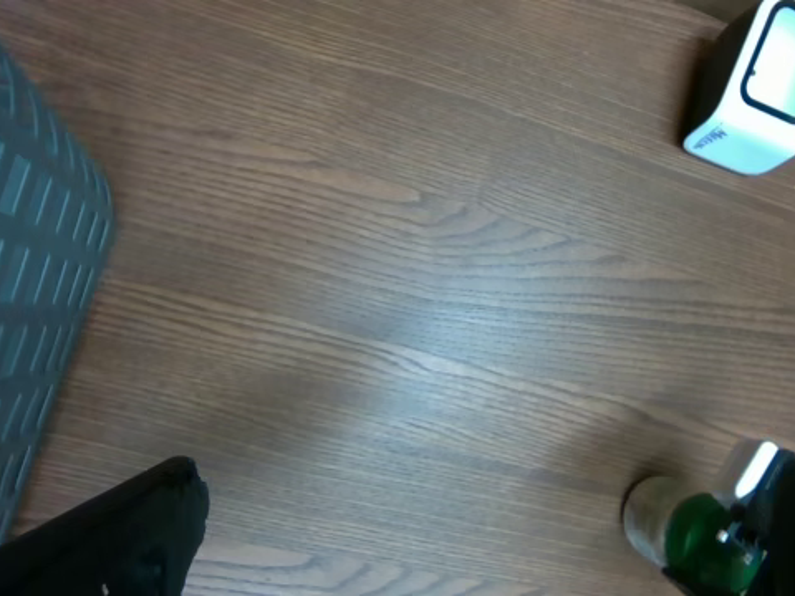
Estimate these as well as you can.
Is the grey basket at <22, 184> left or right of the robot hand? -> Left
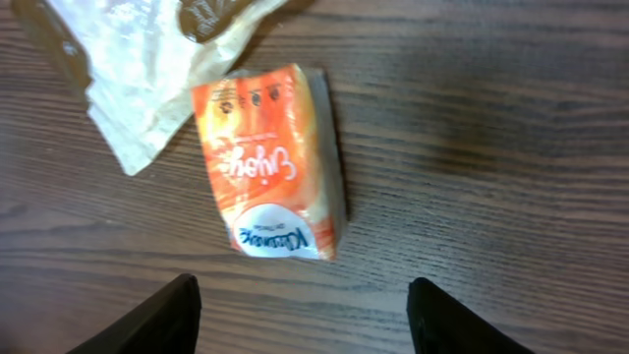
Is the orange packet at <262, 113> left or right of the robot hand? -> Left
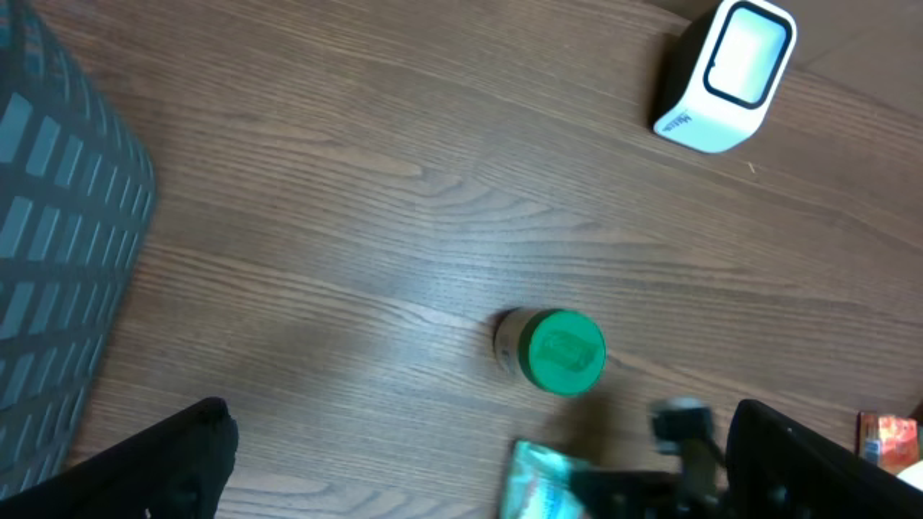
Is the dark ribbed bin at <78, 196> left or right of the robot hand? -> Left
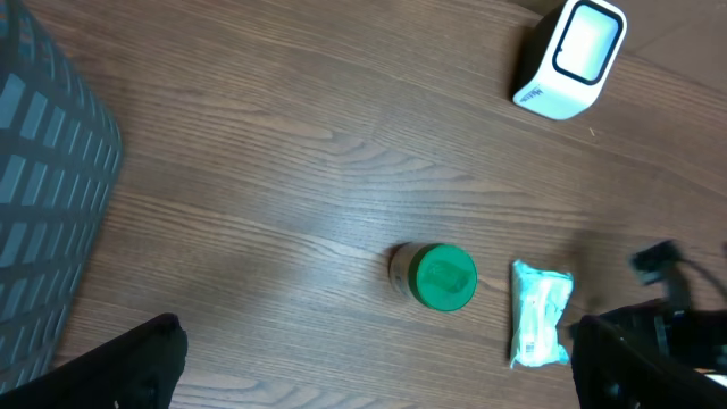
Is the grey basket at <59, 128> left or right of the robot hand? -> Left
